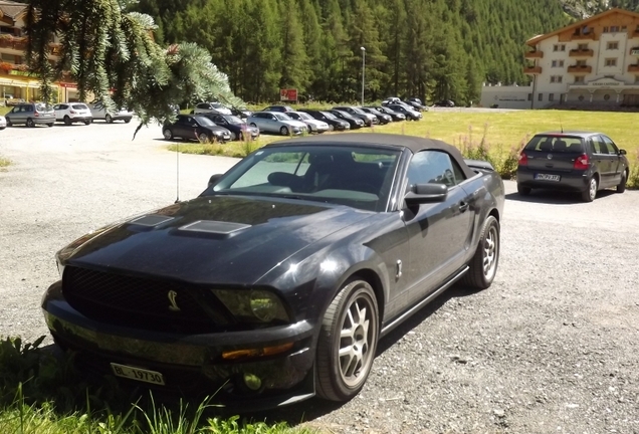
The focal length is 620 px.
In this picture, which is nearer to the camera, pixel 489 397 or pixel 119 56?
pixel 489 397

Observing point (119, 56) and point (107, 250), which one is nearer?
point (107, 250)

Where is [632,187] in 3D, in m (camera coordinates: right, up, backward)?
(8.36, 0.79, -16.55)

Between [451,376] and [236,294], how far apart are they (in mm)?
1701

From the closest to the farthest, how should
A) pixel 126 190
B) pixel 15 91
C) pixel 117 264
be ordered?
pixel 117 264
pixel 126 190
pixel 15 91

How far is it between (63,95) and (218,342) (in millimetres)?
2526

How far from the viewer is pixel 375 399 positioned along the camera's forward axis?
3.71 m

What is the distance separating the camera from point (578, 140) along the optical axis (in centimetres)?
1397

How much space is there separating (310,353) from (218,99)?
2.38 metres

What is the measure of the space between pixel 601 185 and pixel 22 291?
503 inches

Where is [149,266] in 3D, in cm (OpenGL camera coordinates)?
(-91, -27, -330)

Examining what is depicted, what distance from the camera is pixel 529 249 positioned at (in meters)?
8.17

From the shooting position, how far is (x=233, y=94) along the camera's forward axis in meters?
4.89

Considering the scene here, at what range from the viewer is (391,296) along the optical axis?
13.2 feet

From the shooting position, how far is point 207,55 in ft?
15.7

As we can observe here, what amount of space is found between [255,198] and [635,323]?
3.35 metres

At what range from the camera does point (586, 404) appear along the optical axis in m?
3.70

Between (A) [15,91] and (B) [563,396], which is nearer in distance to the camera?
(B) [563,396]

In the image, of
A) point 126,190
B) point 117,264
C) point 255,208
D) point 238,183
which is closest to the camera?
point 117,264

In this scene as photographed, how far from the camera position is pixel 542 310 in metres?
5.48

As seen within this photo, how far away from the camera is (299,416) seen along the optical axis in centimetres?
350

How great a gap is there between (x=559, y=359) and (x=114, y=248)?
3103 mm

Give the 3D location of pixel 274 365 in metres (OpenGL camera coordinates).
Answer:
(-0.22, -0.74, -3.11)
